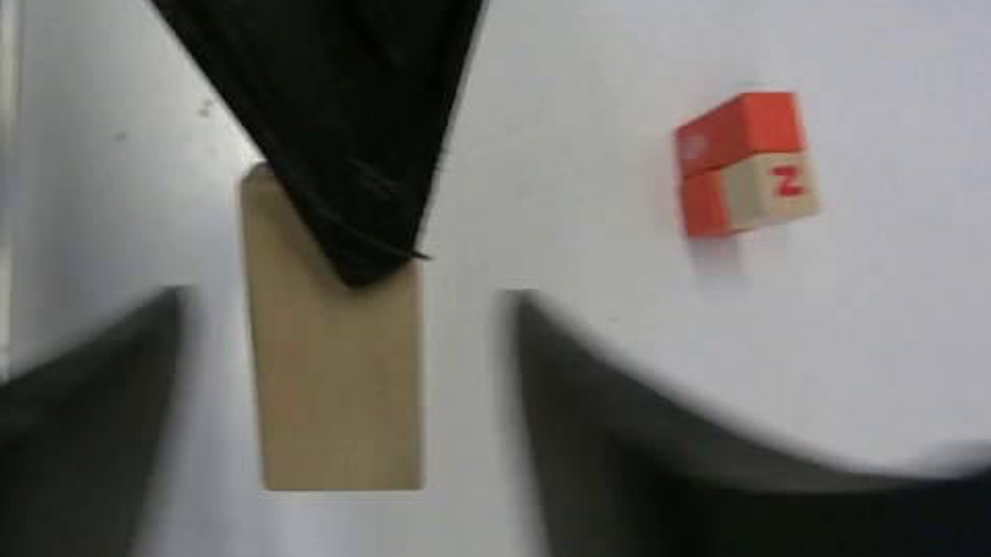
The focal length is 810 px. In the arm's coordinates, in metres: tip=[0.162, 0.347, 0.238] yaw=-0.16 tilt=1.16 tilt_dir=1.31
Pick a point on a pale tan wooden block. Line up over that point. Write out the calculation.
Pale tan wooden block: at (337, 347)
Where the gripper would land: (343, 306)
Offset right in the picture ≈ -0.003 m
Offset up in the picture ≈ -0.009 m
Picture right, in the arm's axes = (cos(yaw), sin(yaw)) = (cos(-0.16), sin(-0.16)) = (0.987, -0.159)
Picture up, in the arm's axes = (-sin(yaw), cos(yaw)) = (0.159, 0.987)
Move = offset right × picture right + offset up × picture up = -0.003 × (0.987, -0.159) + (-0.009) × (0.159, 0.987) = (-0.004, -0.008) m
Target = tip + move = (0.162, 0.347) + (-0.004, -0.008) = (0.158, 0.339) m
Length of the move = √((-0.004)² + (-0.008)²) = 0.009 m
Lined up before moving (within 0.02 m)? 0.009 < 0.02, so yes
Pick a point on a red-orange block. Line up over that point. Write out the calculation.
Red-orange block: at (754, 124)
Where the gripper would land: (343, 306)
Offset right in the picture ≈ 0.224 m
Offset up in the picture ≈ 0.117 m
Picture right, in the arm's axes = (cos(yaw), sin(yaw)) = (cos(-0.16), sin(-0.16)) = (0.987, -0.159)
Picture up, in the arm's axes = (-sin(yaw), cos(yaw)) = (0.159, 0.987)
Move = offset right × picture right + offset up × picture up = 0.224 × (0.987, -0.159) + 0.117 × (0.159, 0.987) = (0.240, 0.080) m
Target = tip + move = (0.162, 0.347) + (0.240, 0.080) = (0.402, 0.427) m
Length of the move = √(0.240² + 0.080²) = 0.253 m
Lined up before moving (within 0.02 m)? 0.253 ≥ 0.02, so no
